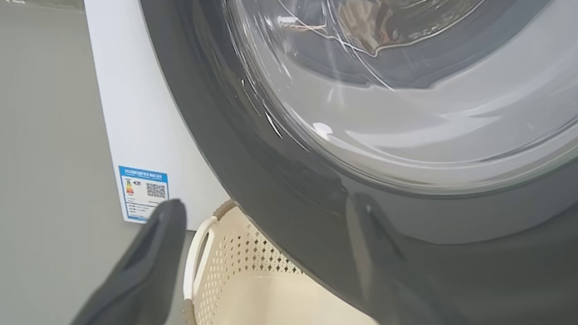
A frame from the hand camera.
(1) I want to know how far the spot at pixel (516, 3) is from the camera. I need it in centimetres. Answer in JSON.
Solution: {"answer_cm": 38}
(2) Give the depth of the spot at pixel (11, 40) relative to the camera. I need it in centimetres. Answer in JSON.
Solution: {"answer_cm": 95}
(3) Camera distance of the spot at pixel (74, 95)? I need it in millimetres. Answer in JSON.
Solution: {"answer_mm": 828}
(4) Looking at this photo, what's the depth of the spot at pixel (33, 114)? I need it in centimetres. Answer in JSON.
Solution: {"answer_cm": 77}
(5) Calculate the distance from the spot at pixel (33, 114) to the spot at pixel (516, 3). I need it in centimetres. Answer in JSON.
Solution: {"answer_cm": 82}
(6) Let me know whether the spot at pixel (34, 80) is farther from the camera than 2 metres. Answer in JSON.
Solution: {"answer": false}
